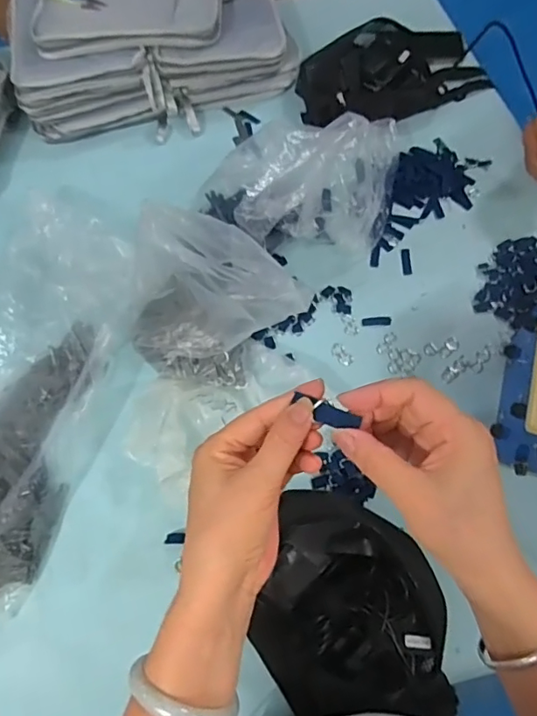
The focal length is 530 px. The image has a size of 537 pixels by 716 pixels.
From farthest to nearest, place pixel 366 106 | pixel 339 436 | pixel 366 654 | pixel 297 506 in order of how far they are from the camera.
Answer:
1. pixel 366 106
2. pixel 297 506
3. pixel 366 654
4. pixel 339 436

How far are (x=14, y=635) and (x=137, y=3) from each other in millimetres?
921

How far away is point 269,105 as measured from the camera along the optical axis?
36.25 inches

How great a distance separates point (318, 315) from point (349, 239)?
0.403 feet

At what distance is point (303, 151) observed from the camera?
2.454 ft

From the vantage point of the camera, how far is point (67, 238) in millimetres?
743

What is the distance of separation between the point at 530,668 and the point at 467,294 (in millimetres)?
547

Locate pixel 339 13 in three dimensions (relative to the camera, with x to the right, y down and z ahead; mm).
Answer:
(137, -663, 1014)

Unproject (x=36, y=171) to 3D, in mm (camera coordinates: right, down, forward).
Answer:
(-388, -312, 880)

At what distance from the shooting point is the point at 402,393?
31.3 cm

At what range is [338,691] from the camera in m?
0.557

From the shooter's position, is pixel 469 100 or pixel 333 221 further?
pixel 469 100

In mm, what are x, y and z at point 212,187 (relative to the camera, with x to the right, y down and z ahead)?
(-86, -258, 799)

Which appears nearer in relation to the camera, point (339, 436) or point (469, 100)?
point (339, 436)

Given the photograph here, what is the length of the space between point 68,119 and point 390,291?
0.589m

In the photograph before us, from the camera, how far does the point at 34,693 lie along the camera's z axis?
563 millimetres

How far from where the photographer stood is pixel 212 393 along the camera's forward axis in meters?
0.674

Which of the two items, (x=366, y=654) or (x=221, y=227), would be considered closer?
(x=366, y=654)

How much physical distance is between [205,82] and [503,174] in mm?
512

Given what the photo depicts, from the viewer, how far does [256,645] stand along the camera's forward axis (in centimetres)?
57.0

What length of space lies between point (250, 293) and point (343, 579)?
0.312 meters

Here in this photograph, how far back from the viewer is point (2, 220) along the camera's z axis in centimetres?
85.1

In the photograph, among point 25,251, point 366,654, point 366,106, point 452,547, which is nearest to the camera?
point 452,547
